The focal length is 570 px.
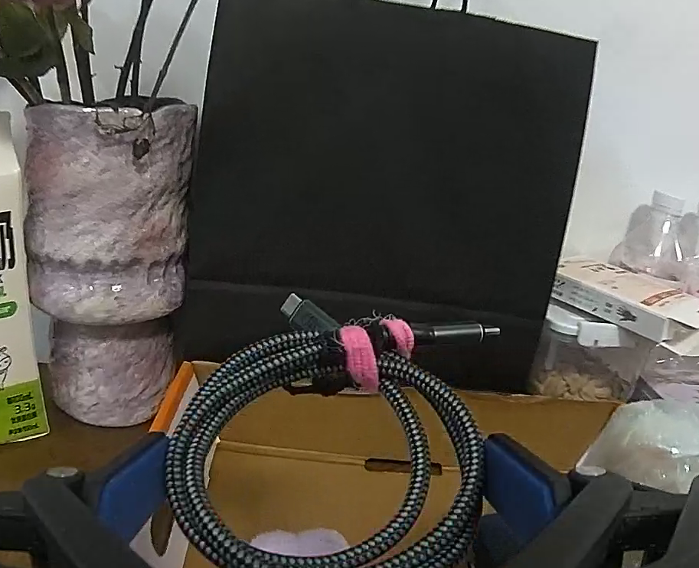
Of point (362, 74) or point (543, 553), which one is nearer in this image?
point (543, 553)

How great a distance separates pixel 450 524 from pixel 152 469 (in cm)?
7.3

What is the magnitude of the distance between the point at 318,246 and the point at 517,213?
134 mm

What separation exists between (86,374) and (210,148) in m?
0.189

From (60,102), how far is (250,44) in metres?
0.126

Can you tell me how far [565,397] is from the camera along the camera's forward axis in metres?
0.424

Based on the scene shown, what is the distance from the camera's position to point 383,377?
0.560 feet

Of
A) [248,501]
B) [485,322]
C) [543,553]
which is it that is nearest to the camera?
[543,553]

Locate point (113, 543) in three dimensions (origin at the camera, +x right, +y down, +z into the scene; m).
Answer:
(-0.034, 0.037, 0.071)

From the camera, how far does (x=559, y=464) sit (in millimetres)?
415

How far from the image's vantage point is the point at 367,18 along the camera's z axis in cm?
33.3

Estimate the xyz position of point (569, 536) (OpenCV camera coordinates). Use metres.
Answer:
(0.034, 0.038, 0.076)

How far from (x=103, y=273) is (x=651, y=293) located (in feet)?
1.335

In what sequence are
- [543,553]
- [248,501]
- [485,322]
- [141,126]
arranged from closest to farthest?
[543,553]
[141,126]
[248,501]
[485,322]

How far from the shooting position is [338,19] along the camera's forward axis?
332 millimetres

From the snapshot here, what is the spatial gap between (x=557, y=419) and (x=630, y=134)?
0.274m

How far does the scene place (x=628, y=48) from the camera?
448 mm

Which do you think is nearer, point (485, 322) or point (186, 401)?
point (186, 401)

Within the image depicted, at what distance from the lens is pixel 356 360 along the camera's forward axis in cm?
16.8

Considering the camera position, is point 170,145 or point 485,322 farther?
point 485,322

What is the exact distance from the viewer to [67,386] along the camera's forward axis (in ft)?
1.284

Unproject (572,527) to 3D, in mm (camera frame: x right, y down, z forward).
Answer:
(35, 38, 79)

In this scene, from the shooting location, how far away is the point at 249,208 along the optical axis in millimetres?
362
